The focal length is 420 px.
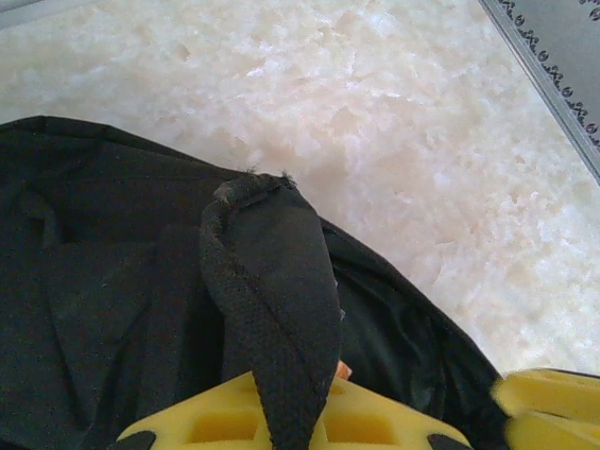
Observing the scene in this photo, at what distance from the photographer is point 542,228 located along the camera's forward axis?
18.60 inches

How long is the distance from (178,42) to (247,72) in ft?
0.247

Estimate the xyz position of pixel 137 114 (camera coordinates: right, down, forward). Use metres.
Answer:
(-0.155, -0.106, 0.395)

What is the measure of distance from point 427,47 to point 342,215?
0.786 ft

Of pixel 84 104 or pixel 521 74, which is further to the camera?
pixel 521 74

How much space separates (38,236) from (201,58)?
0.235 m

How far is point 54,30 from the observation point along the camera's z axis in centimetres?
39.6

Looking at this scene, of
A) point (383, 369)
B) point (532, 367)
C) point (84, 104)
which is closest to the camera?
point (383, 369)

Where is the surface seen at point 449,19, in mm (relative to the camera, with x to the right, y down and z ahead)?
(182, -250, 516)

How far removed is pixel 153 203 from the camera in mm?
327

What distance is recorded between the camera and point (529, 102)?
0.513 m

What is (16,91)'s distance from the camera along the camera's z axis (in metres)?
0.374

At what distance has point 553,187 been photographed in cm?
49.1

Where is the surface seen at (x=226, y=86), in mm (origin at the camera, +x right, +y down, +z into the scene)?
(-74, -140, 424)

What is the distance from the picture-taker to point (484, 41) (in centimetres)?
52.0

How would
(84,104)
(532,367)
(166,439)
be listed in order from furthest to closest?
(532,367)
(84,104)
(166,439)

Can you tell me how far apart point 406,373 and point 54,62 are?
0.426m

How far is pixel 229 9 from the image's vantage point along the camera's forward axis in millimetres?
447

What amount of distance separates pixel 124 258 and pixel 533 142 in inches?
18.38

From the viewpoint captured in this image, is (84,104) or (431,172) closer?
(84,104)

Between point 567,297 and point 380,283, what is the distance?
25.0cm

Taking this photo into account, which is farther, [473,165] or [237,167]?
[473,165]

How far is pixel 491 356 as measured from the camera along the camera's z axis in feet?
1.378
